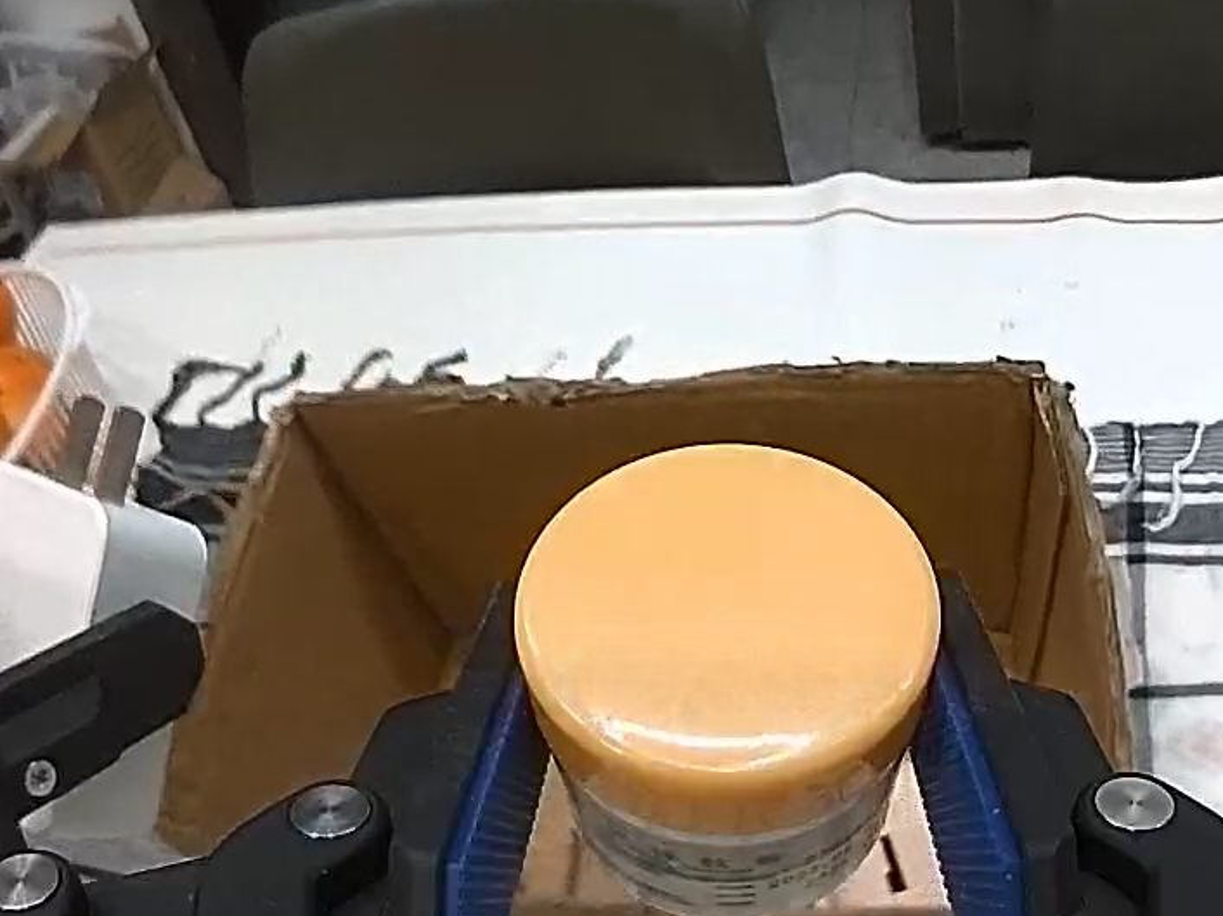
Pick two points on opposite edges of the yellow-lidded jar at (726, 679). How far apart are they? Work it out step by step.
Real size ≈ 3.8 cm
Endpoints: (514, 611), (906, 738)
Size in pixels = sqrt((906 - 514)^2 + (738 - 611)^2) = 412 px
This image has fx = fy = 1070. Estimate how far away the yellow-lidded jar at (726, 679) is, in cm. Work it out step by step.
Depth = focal length * real size / size in pixels = 1070 * 3.8 / 412 = 9.9 cm
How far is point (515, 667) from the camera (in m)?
0.10
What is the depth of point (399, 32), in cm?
63.9
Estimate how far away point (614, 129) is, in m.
0.63
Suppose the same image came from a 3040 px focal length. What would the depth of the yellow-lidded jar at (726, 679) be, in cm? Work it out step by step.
Depth = focal length * real size / size in pixels = 3040 * 3.8 / 412 = 28.0 cm
